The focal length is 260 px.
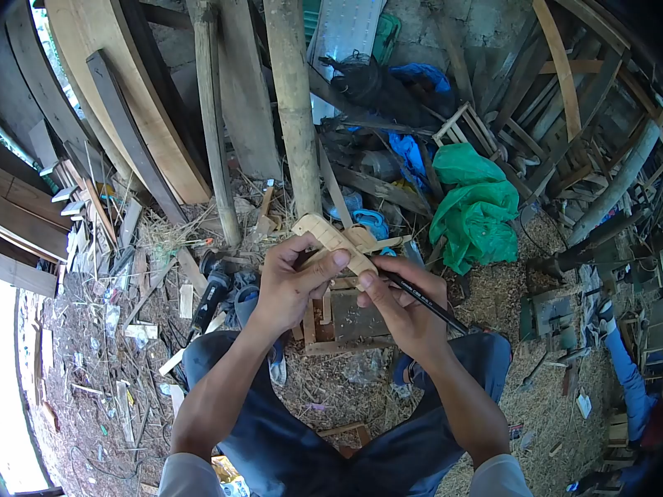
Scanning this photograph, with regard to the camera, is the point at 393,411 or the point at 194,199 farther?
the point at 194,199

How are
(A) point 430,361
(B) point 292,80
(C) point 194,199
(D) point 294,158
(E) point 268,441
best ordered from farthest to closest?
(C) point 194,199
(D) point 294,158
(B) point 292,80
(E) point 268,441
(A) point 430,361

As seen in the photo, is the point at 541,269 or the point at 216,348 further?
the point at 541,269

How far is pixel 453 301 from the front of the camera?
785 millimetres

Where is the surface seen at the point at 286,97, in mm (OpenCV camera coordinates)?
(-99, -352, 514)

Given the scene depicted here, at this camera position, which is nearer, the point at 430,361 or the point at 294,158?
the point at 430,361

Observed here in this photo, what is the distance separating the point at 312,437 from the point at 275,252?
0.374m

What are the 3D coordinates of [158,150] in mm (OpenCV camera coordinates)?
(-587, -343, 680)

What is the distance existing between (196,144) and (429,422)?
3.728 feet

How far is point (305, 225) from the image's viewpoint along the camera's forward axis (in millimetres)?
227

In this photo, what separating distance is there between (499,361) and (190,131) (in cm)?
115.5

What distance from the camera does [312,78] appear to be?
2.455ft

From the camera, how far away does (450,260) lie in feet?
2.352

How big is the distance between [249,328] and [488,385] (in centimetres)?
34.7

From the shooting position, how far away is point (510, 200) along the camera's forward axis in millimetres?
668

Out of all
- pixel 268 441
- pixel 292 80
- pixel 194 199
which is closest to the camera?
pixel 268 441

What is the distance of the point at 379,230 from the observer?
81.9cm

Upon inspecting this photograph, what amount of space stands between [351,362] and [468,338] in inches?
19.60

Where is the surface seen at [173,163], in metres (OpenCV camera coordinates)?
(-0.551, -0.303, 0.737)

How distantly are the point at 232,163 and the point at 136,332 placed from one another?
0.804 metres

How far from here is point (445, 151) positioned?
739mm

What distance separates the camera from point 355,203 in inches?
33.28

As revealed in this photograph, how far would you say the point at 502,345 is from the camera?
0.312m
